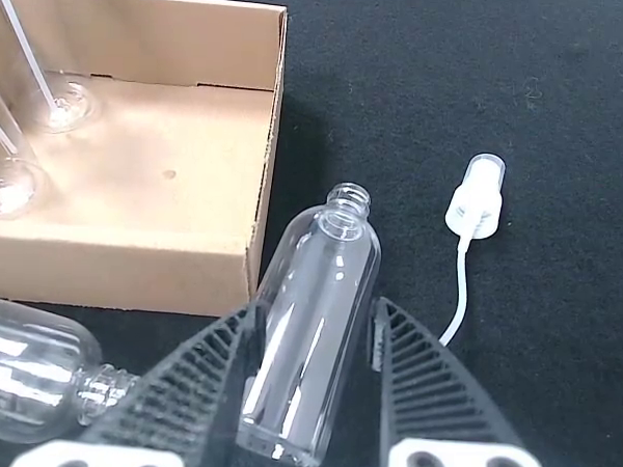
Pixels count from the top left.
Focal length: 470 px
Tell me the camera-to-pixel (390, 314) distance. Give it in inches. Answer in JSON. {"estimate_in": 4.9}
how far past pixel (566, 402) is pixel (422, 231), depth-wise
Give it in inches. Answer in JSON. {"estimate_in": 1.7}
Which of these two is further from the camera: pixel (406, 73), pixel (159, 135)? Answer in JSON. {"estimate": "pixel (406, 73)"}
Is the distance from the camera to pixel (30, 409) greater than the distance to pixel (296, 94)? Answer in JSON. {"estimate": false}
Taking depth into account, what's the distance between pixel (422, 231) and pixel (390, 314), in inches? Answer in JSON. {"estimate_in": 4.4}
